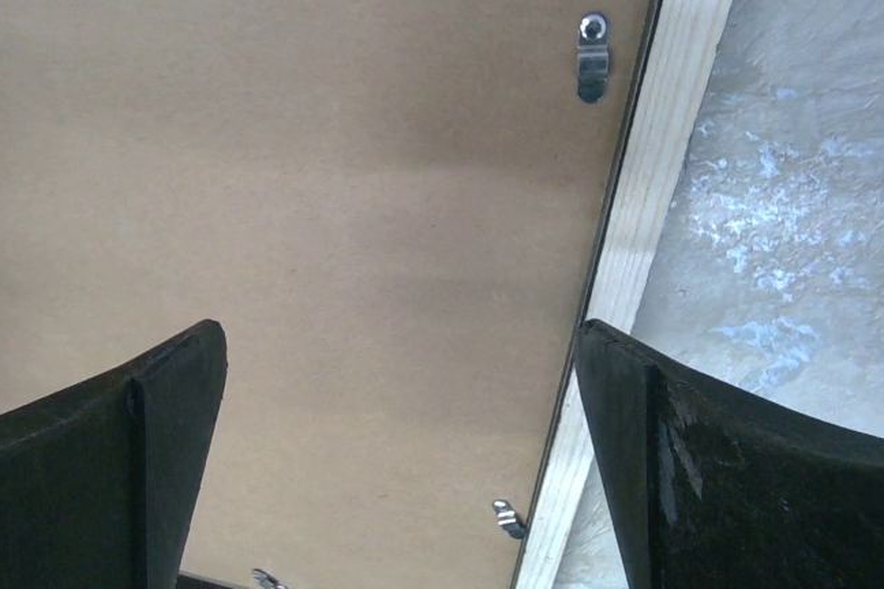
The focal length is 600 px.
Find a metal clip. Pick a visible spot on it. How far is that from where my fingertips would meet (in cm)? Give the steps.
Where the fingertips would meet: pixel (400, 332), depth: about 15.0 cm
Metal clip: pixel (594, 23), depth: about 15.8 cm
Ahead = object depth - fingertip depth = 15.8 - 15.0 = 0.8 cm
Right of the fingertips: about 5.2 cm
Down from the fingertips: about -8.2 cm
Distance = sqrt(ahead^2 + right^2 + down^2) = sqrt(0.8^2 + 5.2^2 + (-8.2)^2) = 9.7 cm
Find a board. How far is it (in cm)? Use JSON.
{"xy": [164, 131], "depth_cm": 20.4}
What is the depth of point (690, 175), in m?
0.173
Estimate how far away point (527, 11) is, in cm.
16.0
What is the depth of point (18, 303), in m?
0.264
